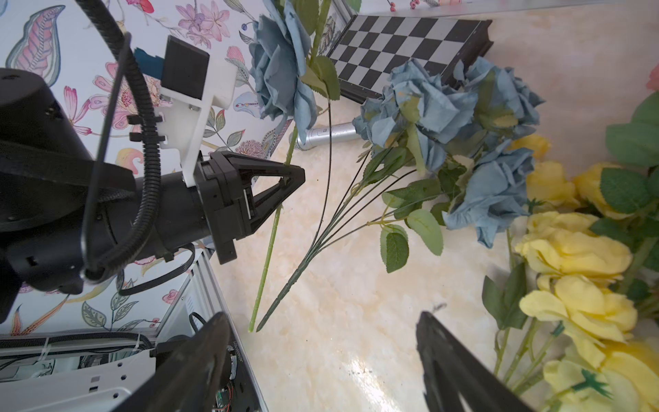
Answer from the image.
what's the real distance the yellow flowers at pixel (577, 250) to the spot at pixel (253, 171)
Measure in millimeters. about 260 millimeters
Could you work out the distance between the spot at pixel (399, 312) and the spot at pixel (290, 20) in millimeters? about 318 millimeters
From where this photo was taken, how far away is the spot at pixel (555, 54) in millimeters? about 295 millimeters
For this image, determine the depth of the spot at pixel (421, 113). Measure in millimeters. about 178 millimeters
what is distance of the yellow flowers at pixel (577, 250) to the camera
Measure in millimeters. about 172 millimeters
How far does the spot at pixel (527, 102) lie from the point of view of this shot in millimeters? about 199 millimeters
